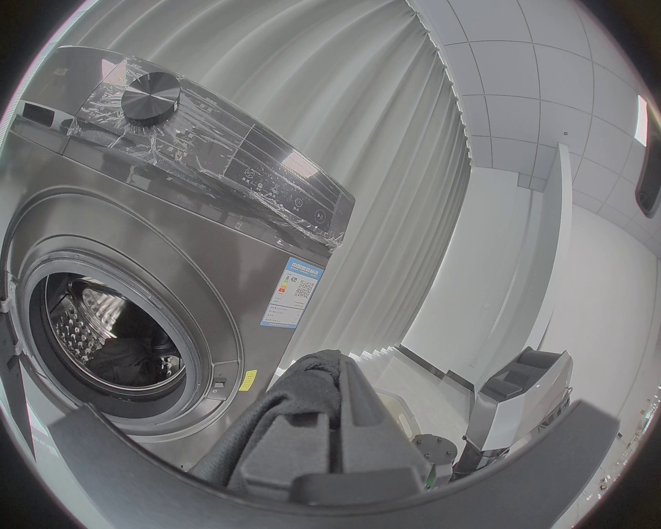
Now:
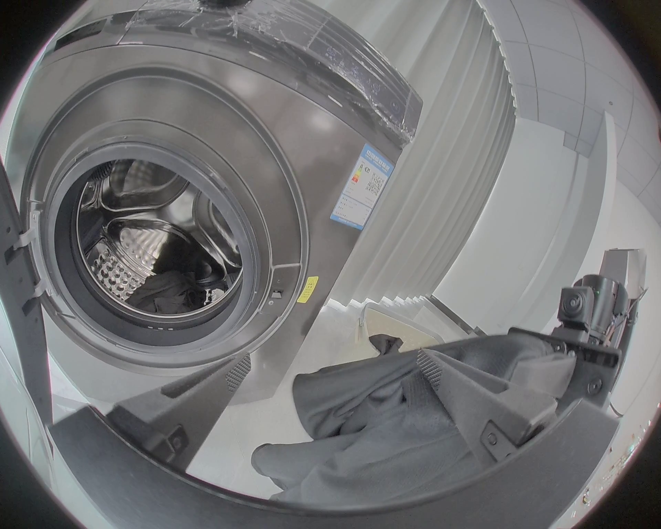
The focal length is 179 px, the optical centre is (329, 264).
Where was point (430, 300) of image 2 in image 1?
[400, 350]
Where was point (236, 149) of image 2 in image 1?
[168, 275]
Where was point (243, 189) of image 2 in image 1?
[178, 306]
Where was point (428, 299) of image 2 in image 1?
[397, 348]
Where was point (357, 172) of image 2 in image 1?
[283, 284]
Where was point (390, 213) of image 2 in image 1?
[349, 275]
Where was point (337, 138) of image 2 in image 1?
[260, 259]
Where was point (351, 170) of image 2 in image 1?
[276, 284]
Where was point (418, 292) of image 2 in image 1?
[386, 343]
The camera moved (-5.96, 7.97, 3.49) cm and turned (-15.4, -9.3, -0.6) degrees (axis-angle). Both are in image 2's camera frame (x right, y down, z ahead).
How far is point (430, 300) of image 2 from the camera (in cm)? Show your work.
Same point in image 1: (400, 350)
Lens distortion: too large to triangulate
Estimated depth ≈ 222.9 cm
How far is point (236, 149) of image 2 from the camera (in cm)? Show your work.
Same point in image 1: (168, 275)
Lens distortion: too large to triangulate
Estimated depth ≈ 14.8 cm
